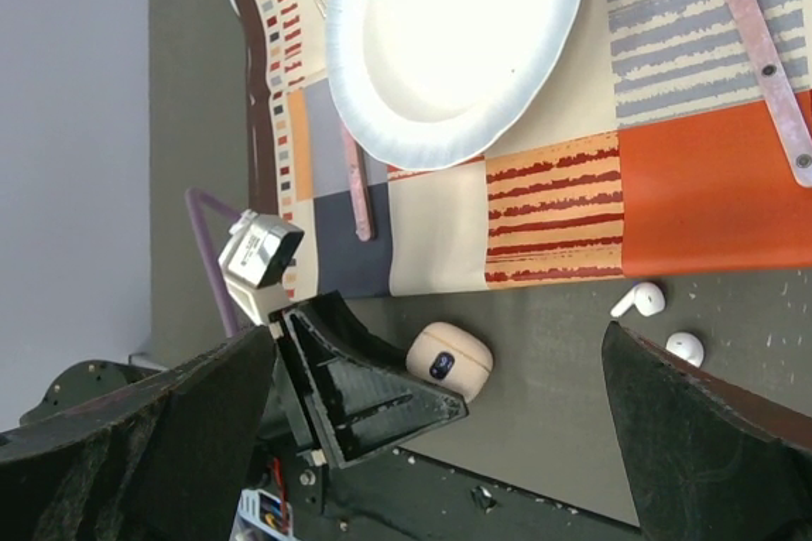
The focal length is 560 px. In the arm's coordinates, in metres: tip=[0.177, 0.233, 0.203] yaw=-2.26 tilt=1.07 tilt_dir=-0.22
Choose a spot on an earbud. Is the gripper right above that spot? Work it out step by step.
Earbud: pixel (644, 294)
Where the gripper would land: (669, 309)
Gap right in the picture ≈ -0.009 m
Gap up in the picture ≈ 0.008 m
Picture right, in the arm's axes = (cos(yaw), sin(yaw)) = (cos(-2.26), sin(-2.26)) = (-0.636, -0.772)
Picture up, in the arm's axes = (-sin(yaw), cos(yaw)) = (0.772, -0.636)
Move = gap right × picture right + gap up × picture up = -0.009 × (-0.636, -0.772) + 0.008 × (0.772, -0.636) = (0.012, 0.002) m
New position = tip + move = (0.177, 0.233) + (0.012, 0.002) = (0.189, 0.235) m
Length of the move = √(0.012² + 0.002²) = 0.012 m
Lined up (within 0.02 m)? 0.012 < 0.02, so yes
